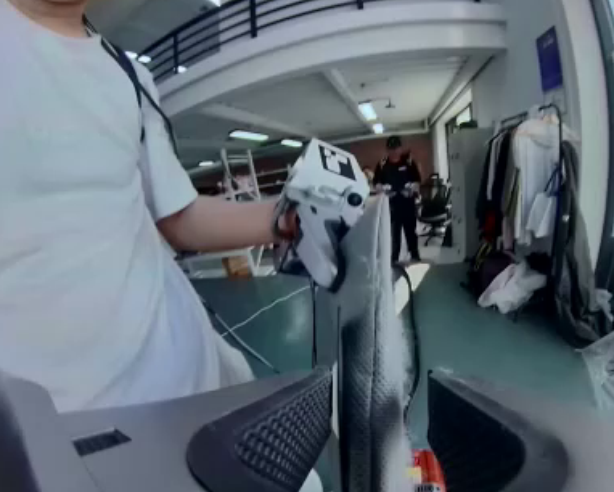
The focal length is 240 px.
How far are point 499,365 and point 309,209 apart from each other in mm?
1442

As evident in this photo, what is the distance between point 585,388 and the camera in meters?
0.575

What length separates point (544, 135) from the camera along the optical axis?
0.910m

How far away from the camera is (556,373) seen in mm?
741

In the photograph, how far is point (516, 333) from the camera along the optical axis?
3.655 ft

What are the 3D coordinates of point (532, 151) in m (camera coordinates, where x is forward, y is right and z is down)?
(0.979, 1.303, -0.584)

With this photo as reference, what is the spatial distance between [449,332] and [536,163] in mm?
1252

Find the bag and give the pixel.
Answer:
[368,428]

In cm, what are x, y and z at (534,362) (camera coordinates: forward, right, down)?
(87.4, 119.7, 67.4)

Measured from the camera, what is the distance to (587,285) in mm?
785

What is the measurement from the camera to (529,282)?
1179 mm

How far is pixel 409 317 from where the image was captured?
169.6cm

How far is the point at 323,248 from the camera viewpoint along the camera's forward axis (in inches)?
8.69

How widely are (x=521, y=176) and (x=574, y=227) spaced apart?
44.6 centimetres
